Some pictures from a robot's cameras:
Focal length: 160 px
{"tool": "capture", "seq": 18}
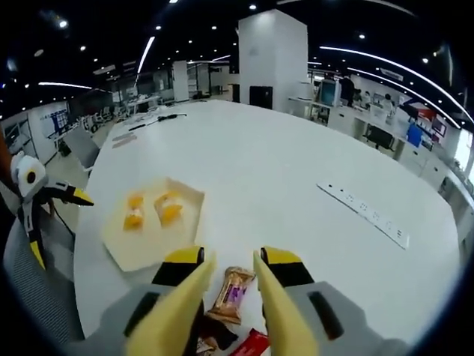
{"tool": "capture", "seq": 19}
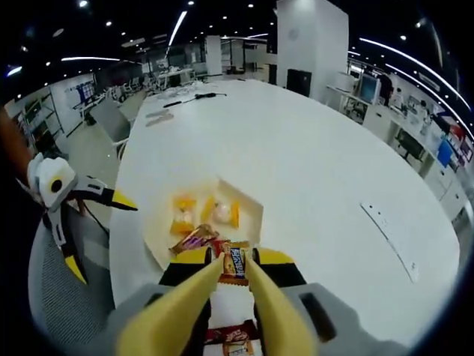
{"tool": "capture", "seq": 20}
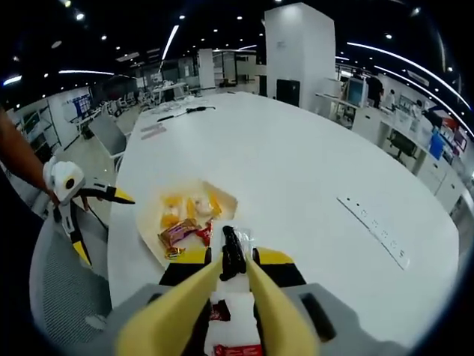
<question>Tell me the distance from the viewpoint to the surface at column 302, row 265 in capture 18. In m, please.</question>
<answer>0.077 meters.</answer>
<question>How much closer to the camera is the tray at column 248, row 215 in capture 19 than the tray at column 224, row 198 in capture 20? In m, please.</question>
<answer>0.053 meters.</answer>
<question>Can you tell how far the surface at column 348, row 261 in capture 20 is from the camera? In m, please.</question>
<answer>0.224 meters.</answer>
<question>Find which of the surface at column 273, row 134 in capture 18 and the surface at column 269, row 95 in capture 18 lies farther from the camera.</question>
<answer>The surface at column 269, row 95 in capture 18.</answer>
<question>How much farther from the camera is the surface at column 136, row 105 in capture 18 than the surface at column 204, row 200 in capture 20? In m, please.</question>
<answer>3.778 meters.</answer>
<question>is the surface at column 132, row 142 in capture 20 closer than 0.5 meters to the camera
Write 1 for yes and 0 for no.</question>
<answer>0</answer>
